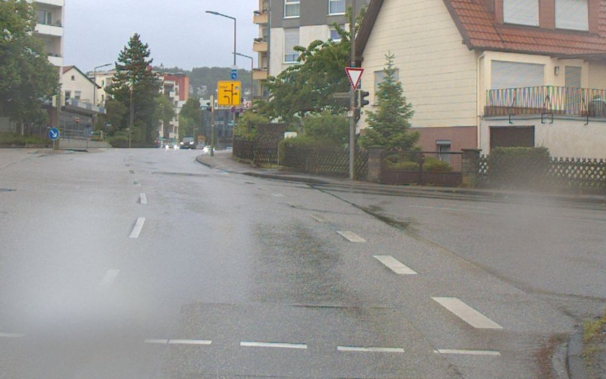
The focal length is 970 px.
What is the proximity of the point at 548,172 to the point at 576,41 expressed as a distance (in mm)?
7716

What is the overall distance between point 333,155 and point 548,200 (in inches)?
390

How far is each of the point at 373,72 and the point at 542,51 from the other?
7.16 metres

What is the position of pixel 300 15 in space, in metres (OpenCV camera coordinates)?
(-0.12, -10.97, 63.59)

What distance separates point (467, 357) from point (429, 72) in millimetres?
28828

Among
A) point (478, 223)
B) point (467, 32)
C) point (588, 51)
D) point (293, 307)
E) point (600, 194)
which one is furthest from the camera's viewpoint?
point (588, 51)

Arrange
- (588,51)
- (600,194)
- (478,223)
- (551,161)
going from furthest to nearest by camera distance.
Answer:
(588,51)
(551,161)
(600,194)
(478,223)

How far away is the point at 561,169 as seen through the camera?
30.2 metres

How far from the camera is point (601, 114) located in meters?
34.9

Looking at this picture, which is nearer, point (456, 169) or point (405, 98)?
point (456, 169)

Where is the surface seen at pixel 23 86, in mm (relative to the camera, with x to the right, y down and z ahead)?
(-21803, -7674, 75076)

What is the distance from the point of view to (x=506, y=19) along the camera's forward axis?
33824 mm

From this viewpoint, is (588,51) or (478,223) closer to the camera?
(478,223)

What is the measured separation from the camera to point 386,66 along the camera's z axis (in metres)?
37.4

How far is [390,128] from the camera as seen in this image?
3210cm

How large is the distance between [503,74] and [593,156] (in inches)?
165

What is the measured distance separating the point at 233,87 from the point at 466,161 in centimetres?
3478

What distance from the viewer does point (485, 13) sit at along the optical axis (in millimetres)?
33753

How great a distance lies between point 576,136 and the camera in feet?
100

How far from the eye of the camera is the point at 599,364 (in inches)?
253

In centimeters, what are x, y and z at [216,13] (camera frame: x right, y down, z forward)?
(-556, -1074, 6169)

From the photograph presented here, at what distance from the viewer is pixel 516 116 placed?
31186 mm

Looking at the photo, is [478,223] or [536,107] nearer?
[478,223]
